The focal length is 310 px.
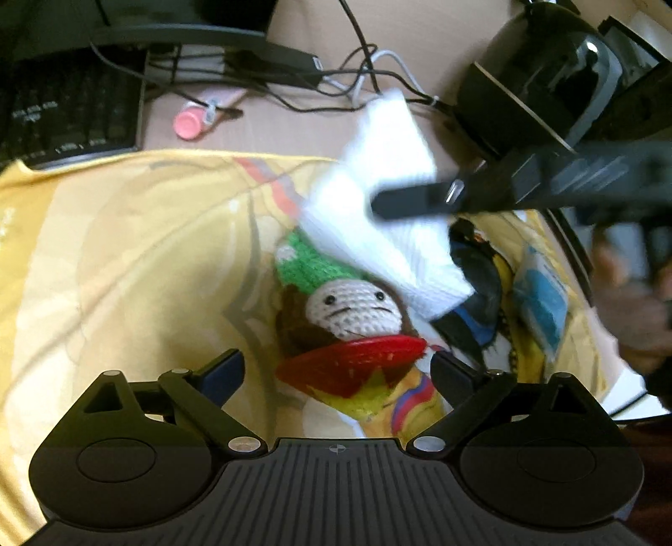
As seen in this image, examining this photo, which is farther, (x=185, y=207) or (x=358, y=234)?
(x=185, y=207)

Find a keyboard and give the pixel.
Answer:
(67, 122)

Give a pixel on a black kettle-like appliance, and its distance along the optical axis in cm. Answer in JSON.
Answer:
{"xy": [542, 80], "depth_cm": 25.7}

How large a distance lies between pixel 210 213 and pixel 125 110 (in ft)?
0.419

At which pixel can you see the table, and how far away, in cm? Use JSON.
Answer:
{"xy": [273, 126], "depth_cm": 29.5}

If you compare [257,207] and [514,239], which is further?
[514,239]

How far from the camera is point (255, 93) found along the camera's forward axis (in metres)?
0.317

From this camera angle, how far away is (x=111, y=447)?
0.149ft

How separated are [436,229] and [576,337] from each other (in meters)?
0.340

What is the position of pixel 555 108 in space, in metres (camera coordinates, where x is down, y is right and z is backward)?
(-0.203, 0.261, -0.269)

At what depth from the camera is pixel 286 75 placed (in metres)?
0.282

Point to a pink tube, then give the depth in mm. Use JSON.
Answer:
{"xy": [191, 122], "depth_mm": 223}

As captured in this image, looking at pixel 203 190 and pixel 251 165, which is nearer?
pixel 203 190

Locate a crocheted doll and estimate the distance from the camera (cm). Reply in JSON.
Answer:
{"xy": [353, 313], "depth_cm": 13.7}

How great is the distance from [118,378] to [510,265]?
0.373 meters

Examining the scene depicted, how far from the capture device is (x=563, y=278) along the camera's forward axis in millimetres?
392

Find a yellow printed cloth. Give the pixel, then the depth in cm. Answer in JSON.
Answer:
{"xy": [138, 261], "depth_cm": 17.0}

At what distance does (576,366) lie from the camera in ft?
0.971

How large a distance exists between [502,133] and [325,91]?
242mm

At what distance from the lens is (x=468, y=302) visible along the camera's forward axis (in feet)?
0.780

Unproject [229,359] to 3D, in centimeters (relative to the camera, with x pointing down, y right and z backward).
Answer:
(3.3, -4.4, -11.7)

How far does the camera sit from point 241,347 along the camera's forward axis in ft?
0.565

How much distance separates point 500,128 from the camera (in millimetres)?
316
